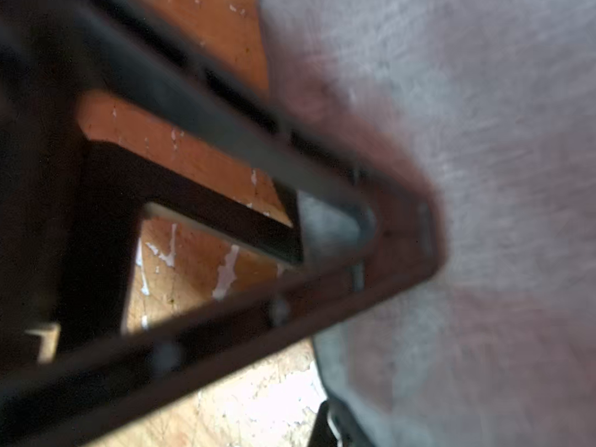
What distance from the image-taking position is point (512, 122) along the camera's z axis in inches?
2.91

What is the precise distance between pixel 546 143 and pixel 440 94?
25mm

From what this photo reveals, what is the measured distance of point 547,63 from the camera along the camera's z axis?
0.072 meters

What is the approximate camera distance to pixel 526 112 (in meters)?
0.073

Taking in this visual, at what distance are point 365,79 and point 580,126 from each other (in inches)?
1.85

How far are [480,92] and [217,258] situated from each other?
0.366 feet

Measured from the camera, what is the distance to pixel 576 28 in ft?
0.229

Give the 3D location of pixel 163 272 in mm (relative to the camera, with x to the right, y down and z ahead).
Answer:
(-54, 19, 162)

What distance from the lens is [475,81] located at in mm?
76

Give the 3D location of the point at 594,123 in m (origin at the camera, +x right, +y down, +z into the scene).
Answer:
(0.061, -0.019, 0.069)

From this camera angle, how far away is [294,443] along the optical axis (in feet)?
0.419

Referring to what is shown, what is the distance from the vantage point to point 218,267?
0.499ft

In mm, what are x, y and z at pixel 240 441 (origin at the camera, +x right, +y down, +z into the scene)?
(-19, 71, 135)

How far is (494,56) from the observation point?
0.246 feet

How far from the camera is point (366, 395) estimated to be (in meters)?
0.094
